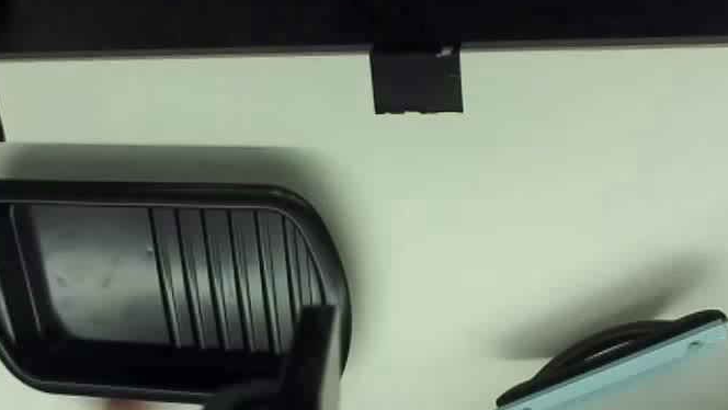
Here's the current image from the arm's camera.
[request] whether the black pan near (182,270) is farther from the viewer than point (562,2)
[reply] nope
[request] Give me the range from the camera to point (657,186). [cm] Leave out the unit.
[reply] 43.2
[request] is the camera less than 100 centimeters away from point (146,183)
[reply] yep
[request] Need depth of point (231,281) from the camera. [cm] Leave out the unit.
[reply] 52.5
